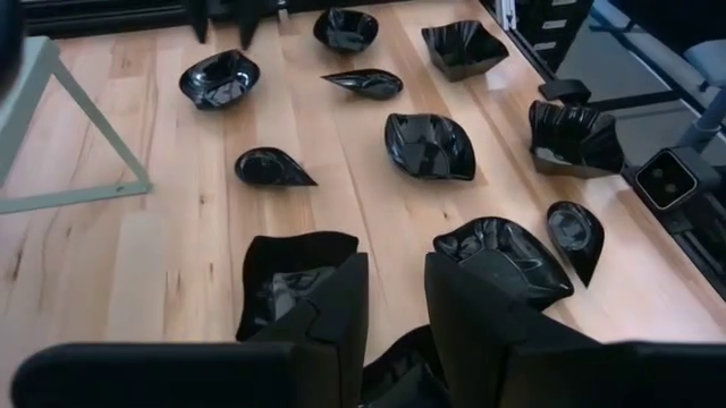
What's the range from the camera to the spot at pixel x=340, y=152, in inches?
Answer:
15.4 in
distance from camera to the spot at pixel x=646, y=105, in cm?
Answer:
175.6 cm
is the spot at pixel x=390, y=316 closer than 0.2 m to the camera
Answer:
nope
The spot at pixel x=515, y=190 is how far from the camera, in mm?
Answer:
367 mm
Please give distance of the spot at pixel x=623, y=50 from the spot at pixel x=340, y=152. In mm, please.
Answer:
2328 mm
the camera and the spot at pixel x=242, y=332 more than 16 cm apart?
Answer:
yep
